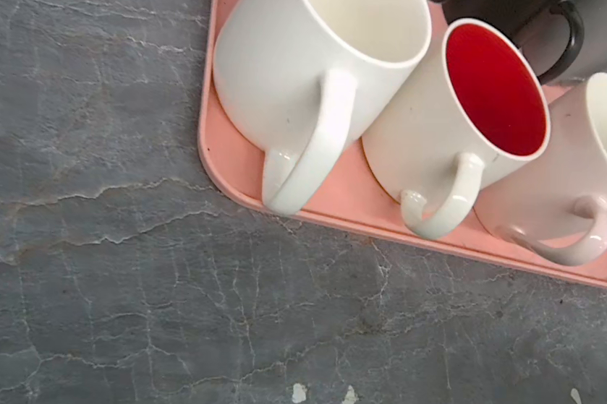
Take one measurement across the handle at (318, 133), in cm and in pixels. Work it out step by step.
Actual size ≈ 6.7 cm
Edge pixels: (266, 206), (356, 83)
Apparent size = √((356 − 266)² + (206 − 83)²) = 152 px
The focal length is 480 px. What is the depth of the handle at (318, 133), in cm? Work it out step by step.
Depth = focal length × actual size ÷ apparent size = 480 × 6.7 ÷ 152 = 21.2 cm
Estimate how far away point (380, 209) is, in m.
0.301
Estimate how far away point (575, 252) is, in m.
0.262
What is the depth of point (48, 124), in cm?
21.9
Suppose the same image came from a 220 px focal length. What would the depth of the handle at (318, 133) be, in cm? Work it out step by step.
Depth = focal length × actual size ÷ apparent size = 220 × 6.7 ÷ 152 = 9.7 cm
